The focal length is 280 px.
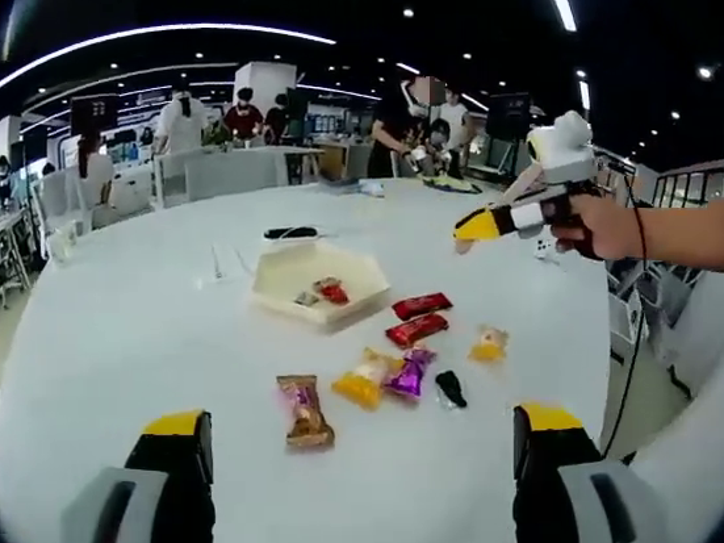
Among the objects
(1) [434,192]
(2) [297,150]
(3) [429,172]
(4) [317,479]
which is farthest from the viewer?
(2) [297,150]

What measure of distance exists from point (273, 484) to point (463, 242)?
0.993 feet

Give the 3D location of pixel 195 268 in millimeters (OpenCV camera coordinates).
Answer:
(-313, -7, 455)

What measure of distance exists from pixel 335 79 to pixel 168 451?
6.69 meters

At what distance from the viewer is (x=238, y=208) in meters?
0.80

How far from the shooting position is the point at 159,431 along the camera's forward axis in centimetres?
6.5

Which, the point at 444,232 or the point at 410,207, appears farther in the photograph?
the point at 410,207

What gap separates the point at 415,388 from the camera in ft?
0.88

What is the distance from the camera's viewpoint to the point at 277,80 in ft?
15.21

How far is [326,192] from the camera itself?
1036 mm

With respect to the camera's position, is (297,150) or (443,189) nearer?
(443,189)

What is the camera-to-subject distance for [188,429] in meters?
0.07

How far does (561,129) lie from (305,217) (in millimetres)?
651

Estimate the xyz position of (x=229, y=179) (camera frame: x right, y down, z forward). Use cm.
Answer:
(-53.0, -37.3, 98.2)

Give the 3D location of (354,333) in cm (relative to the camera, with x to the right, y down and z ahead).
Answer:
(-1.0, 8.0, 35.5)

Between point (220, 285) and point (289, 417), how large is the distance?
274mm

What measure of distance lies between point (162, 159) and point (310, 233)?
1527 millimetres

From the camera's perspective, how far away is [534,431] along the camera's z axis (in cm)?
7.4

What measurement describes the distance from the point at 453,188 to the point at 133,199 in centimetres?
247.1

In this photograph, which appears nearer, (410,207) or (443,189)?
(410,207)

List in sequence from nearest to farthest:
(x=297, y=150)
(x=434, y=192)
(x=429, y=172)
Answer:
1. (x=434, y=192)
2. (x=429, y=172)
3. (x=297, y=150)

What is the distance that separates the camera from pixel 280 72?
15.060ft

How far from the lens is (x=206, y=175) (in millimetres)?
913
